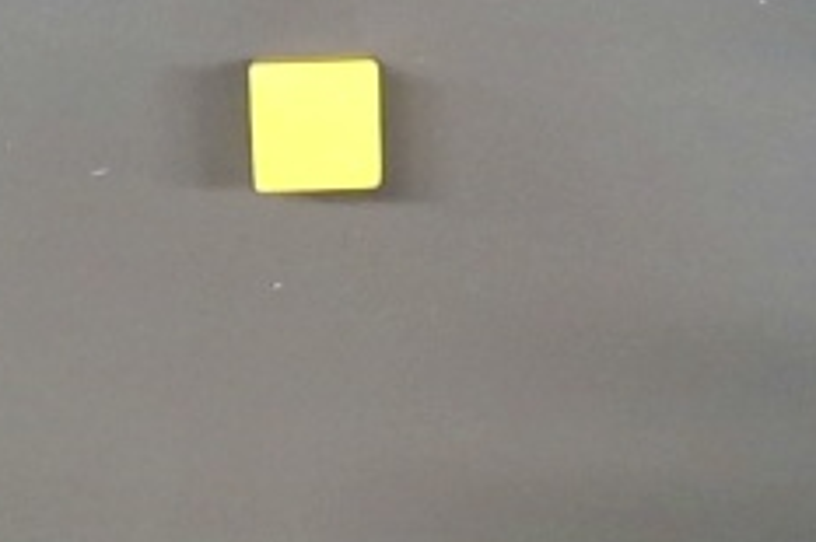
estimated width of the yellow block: 5 cm
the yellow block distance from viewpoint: 52 cm
